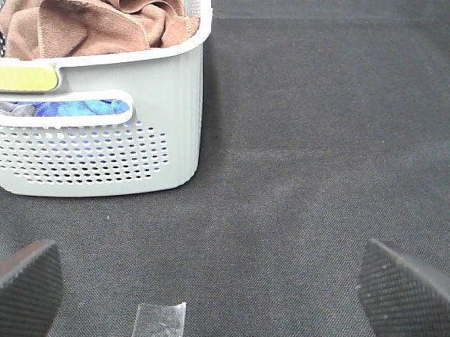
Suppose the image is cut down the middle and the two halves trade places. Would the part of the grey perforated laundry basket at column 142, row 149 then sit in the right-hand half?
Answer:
Yes
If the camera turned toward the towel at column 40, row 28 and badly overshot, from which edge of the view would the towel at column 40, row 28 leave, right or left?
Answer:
Right
